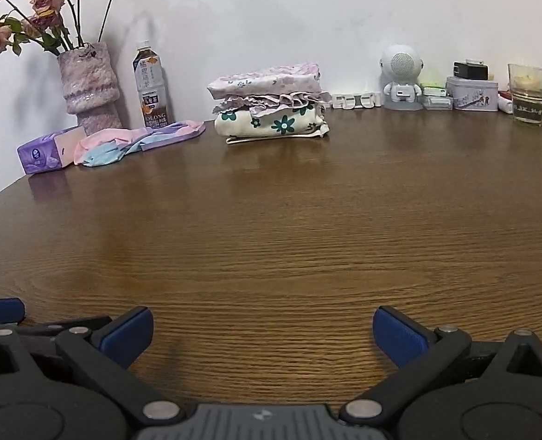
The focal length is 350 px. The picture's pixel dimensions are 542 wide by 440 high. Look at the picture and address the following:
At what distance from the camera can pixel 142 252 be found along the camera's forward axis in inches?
10.94

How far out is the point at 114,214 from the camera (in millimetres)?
361

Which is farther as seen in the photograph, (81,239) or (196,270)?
(81,239)

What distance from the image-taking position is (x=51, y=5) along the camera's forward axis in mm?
494

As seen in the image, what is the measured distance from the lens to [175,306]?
0.21 m

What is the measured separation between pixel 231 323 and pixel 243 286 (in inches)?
1.30

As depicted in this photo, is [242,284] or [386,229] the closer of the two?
[242,284]

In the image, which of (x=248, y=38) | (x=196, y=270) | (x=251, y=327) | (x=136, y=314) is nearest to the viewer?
(x=136, y=314)

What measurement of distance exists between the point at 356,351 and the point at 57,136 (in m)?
0.66

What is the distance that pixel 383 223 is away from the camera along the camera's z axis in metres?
0.27

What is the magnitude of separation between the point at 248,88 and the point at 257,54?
0.26m

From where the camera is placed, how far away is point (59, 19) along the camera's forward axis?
53.1 cm

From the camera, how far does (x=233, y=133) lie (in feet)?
1.71

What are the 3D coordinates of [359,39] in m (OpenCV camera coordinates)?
(0.186, -0.378, 0.642)

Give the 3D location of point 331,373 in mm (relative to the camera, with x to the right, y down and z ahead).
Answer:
(29, 74, 154)

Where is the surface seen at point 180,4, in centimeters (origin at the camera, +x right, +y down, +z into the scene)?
(-20.1, -48.5, 65.2)

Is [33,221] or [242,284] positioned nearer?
[242,284]

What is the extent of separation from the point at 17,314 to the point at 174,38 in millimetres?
688

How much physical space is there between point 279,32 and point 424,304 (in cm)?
65.8

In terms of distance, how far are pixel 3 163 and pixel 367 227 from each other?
121.5 cm

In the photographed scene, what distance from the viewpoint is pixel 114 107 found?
74.0 cm

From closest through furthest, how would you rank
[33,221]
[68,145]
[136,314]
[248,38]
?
[136,314] < [33,221] < [68,145] < [248,38]

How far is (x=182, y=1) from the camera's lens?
64.8 cm
